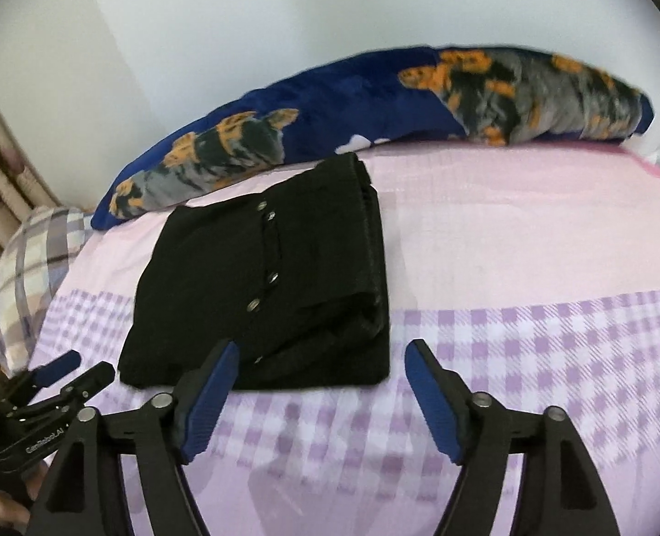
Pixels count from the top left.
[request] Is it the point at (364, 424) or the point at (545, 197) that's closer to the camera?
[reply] The point at (364, 424).
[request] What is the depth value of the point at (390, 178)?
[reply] 31.6 centimeters.
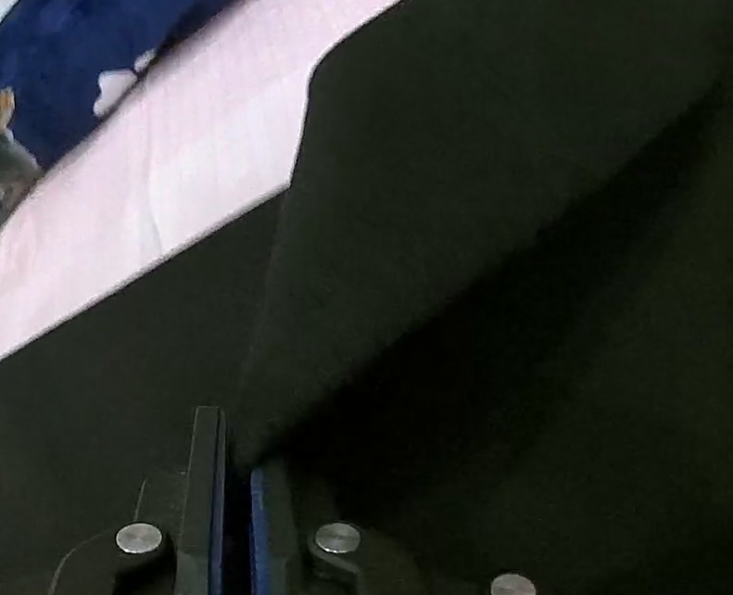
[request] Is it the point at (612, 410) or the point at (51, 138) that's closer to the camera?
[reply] The point at (612, 410).
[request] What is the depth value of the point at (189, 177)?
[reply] 33.7 centimeters.
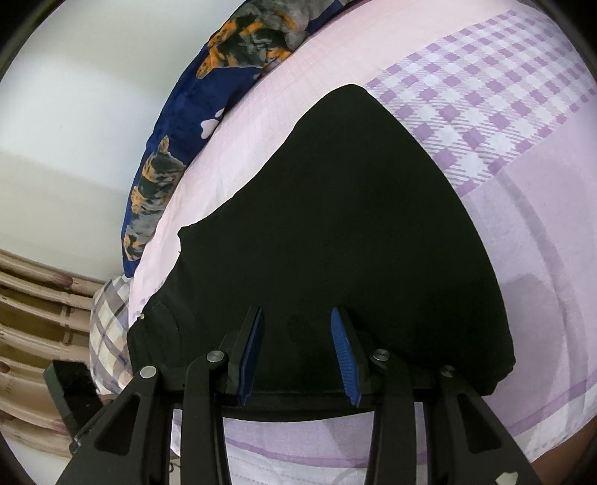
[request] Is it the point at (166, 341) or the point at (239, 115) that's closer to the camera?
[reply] The point at (166, 341).
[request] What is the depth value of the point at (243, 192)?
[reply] 21.5 centimeters.
